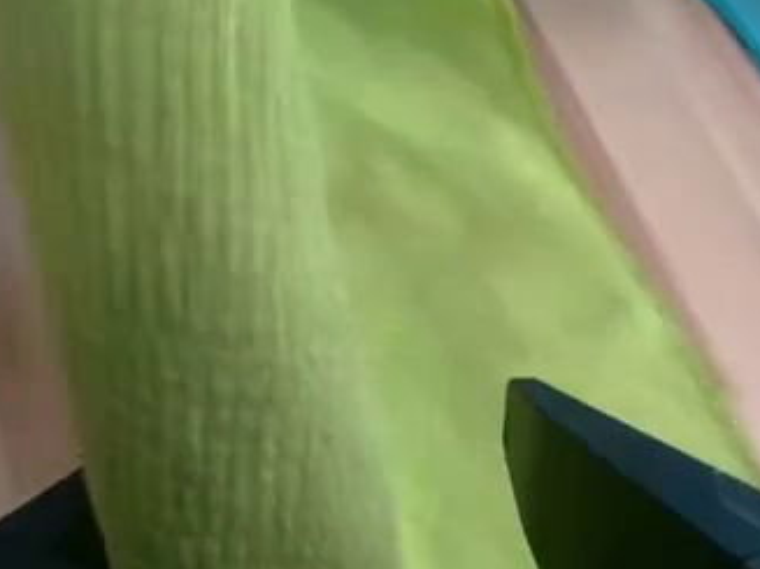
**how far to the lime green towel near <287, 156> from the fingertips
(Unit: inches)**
Distance is 2 in.

